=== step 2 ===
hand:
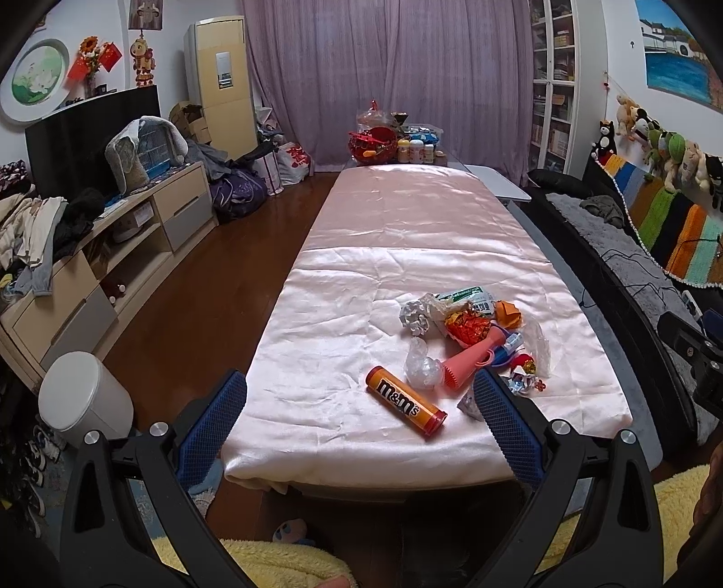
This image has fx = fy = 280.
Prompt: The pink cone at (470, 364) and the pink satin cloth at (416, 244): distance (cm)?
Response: around 31.8 centimetres

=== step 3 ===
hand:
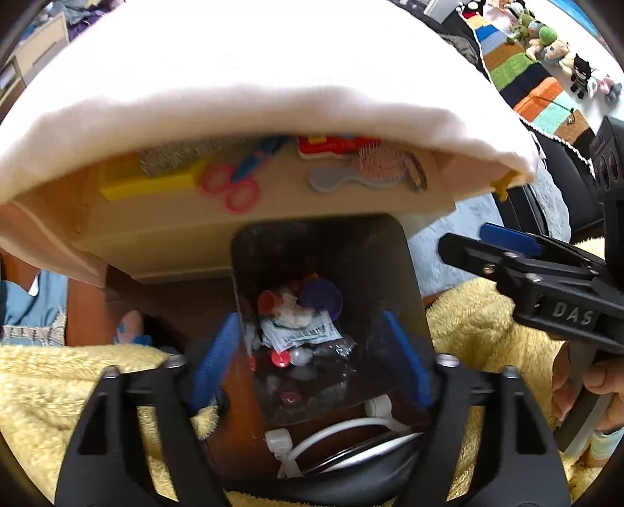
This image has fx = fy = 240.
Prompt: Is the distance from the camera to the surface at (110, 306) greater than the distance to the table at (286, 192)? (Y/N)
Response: Y

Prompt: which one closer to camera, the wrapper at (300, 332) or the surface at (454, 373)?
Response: the surface at (454, 373)

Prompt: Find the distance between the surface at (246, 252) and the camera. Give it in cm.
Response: around 24.1 centimetres

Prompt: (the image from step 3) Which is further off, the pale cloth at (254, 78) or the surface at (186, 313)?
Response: the surface at (186, 313)

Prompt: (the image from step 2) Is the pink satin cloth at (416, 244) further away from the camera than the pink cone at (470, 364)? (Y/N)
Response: Y

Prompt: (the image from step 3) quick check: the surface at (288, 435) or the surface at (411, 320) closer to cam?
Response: the surface at (411, 320)

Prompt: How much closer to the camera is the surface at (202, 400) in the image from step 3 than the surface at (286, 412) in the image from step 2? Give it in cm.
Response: 22.6 centimetres

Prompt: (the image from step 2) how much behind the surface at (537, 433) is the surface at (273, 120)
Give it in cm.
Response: around 203.0 centimetres

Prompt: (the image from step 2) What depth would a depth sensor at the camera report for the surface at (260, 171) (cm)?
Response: around 190.6 centimetres

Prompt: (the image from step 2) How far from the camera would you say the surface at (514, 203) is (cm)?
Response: around 173.9 centimetres

